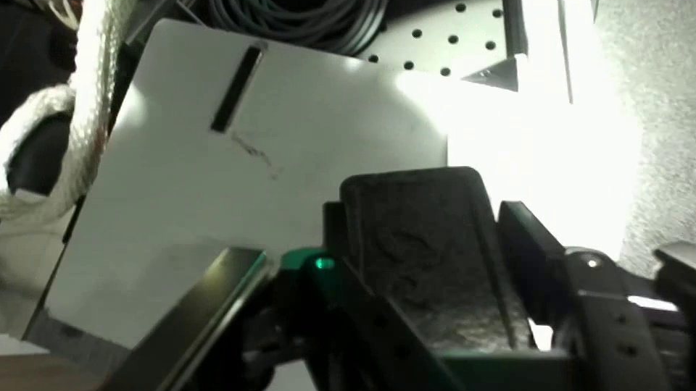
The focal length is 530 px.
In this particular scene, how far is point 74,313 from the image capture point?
309 millimetres

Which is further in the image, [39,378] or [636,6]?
[39,378]

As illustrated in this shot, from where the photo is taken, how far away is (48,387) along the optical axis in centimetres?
102.0

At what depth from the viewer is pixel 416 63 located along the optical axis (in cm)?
37.6

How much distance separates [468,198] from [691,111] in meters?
0.27

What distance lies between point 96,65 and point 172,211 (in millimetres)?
113

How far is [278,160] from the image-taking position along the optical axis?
31.5cm

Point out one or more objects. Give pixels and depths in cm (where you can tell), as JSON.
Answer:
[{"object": "white panel", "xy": [307, 129], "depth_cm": 31.6}, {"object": "white rope", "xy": [93, 57]}, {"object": "coiled grey cable", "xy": [307, 13]}]

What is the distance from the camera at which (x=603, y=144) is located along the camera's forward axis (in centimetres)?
29.0

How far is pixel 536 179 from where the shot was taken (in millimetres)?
291

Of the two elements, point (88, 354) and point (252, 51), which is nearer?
point (252, 51)

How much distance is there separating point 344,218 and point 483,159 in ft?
0.56

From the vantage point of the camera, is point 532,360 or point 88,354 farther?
point 88,354

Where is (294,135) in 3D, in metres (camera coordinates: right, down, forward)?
(-0.032, -0.036, 0.317)

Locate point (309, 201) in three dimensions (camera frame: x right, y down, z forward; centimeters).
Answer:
(-2.2, 0.3, 30.6)

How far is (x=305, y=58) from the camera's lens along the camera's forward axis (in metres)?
0.33

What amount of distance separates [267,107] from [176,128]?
0.196ft

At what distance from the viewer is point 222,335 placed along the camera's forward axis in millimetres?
97
